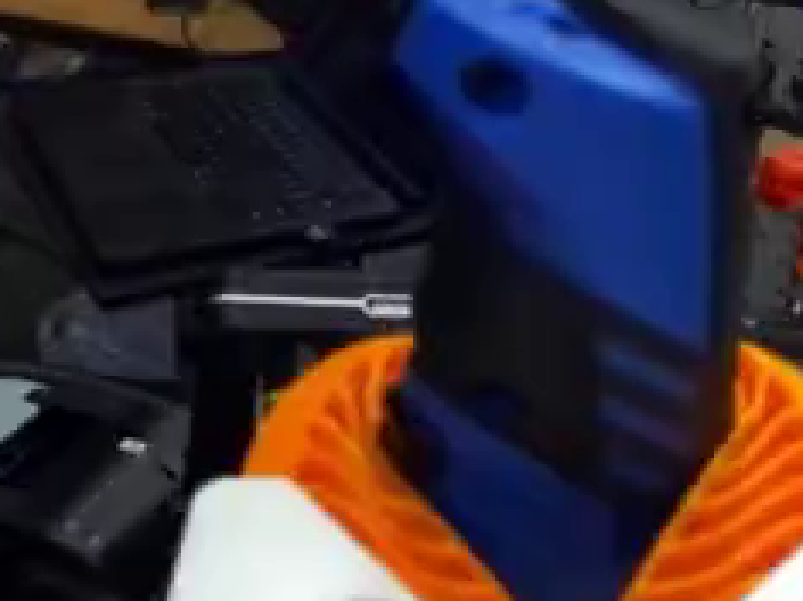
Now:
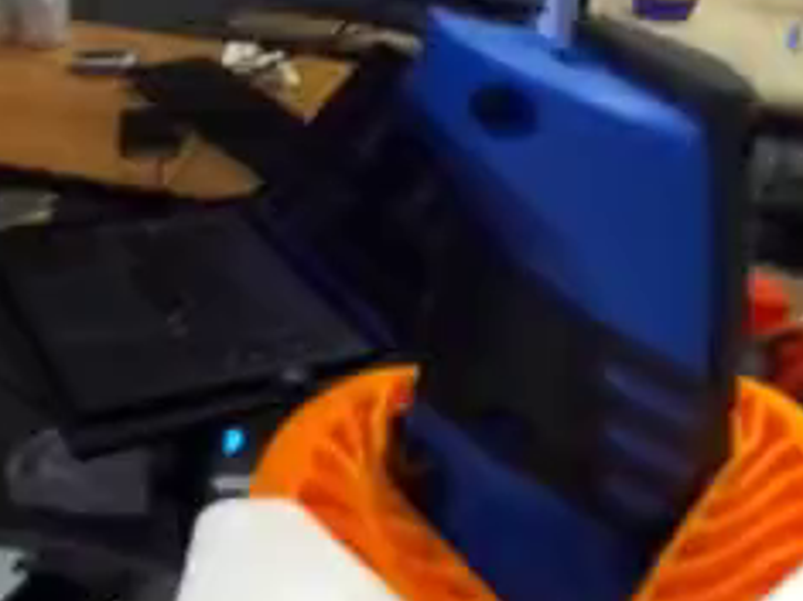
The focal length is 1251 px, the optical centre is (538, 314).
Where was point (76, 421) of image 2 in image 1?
[101, 273]
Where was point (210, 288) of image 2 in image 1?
[235, 143]
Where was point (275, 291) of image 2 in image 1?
[300, 148]
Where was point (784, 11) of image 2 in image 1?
out of view
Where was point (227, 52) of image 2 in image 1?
out of view
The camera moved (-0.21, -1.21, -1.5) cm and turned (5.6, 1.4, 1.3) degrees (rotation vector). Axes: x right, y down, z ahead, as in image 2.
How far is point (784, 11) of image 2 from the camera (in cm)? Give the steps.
Same point in image 1: out of view, so can't triangulate
Depth ≈ 251.4 cm
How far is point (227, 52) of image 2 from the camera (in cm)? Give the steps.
Same point in image 1: out of view, so can't triangulate
Depth ≈ 174.5 cm
